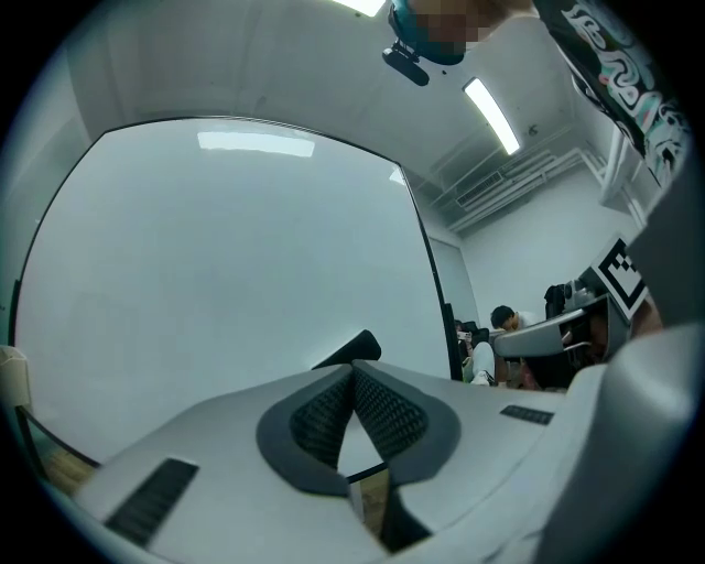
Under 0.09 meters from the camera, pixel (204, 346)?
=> no
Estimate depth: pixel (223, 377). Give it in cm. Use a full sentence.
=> The z-distance from the camera to pixel (223, 377) is 17.4 centimeters.
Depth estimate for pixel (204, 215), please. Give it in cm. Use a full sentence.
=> The distance between the lens and pixel (204, 215) is 22.3 centimeters.
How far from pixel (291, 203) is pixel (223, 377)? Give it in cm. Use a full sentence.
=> From pixel (223, 377) to pixel (291, 203) it is 32.1 centimeters.
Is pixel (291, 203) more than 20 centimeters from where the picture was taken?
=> yes
